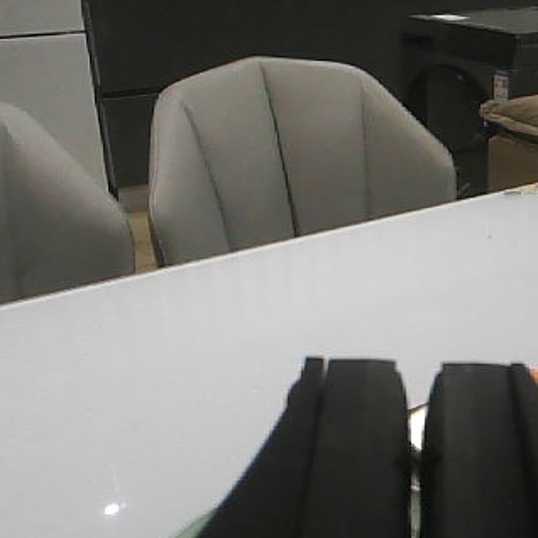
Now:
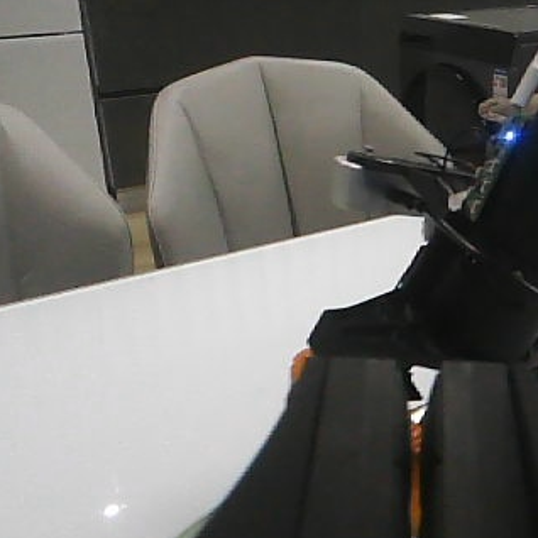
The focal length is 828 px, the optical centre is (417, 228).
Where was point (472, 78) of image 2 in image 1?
[473, 79]
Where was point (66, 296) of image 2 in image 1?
[67, 295]
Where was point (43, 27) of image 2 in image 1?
[44, 27]
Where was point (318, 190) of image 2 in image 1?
[320, 190]
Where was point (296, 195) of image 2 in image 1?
[297, 195]
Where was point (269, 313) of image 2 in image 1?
[270, 313]
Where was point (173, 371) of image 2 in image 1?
[173, 370]
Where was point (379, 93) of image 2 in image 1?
[380, 94]
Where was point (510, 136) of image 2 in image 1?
moved
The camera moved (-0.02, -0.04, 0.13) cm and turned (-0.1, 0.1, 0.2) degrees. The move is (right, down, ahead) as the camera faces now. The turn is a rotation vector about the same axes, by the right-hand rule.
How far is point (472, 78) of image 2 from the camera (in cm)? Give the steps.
Match in image 1: (473, 79)
Lens distortion: small
Without the rotation = (473, 79) rotated by (0.1, -0.1, -0.2) degrees = (471, 77)
Shift in x = 471 - 472 = -1 px, too small to triangulate
Depth by eye ≈ 224.4 cm
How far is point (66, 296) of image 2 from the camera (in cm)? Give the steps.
Match in image 1: (67, 295)
Lens distortion: small
Without the rotation = (67, 295) rotated by (0.1, -0.1, -0.2) degrees = (66, 295)
Shift in y = 295 - 296 = -1 px, too small to triangulate
Depth by eye ≈ 85.4 cm
